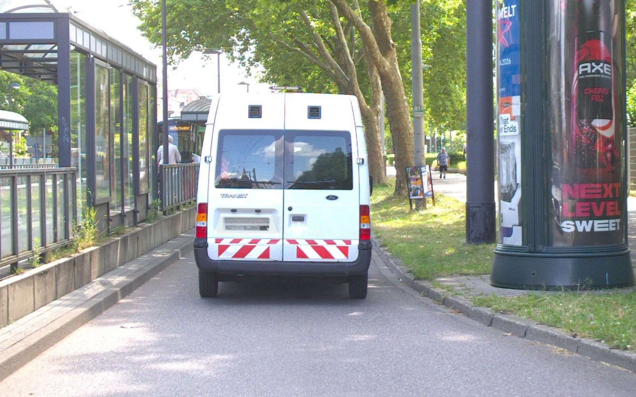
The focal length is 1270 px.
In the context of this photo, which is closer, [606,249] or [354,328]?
[354,328]

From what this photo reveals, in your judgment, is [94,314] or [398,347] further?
[94,314]

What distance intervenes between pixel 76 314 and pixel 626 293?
19.5ft

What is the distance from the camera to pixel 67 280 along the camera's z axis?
12.8 meters

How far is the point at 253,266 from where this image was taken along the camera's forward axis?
13.1 m

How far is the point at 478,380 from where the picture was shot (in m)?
8.88

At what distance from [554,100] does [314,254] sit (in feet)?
10.8

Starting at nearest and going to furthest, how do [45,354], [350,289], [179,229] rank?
1. [45,354]
2. [350,289]
3. [179,229]

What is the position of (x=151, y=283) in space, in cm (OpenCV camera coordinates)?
(-208, 106, 1583)

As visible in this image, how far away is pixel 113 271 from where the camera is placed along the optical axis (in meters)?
15.6

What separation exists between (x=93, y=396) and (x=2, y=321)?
7.37ft

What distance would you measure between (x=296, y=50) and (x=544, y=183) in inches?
2396

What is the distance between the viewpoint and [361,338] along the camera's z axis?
11192 millimetres

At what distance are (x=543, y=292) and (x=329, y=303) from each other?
93.7 inches

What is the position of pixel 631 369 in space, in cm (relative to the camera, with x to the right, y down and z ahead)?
(227, 123, 917)

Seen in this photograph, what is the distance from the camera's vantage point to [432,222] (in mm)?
29404

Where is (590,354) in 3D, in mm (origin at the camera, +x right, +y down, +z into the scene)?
(2116, 1202, 9839)

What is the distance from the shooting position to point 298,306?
13608mm

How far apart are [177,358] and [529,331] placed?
10.4ft

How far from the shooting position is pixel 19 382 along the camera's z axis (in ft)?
28.9

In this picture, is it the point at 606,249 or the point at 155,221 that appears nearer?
the point at 606,249

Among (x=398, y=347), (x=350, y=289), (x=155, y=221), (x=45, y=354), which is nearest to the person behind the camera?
(x=45, y=354)

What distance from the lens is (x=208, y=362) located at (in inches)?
383
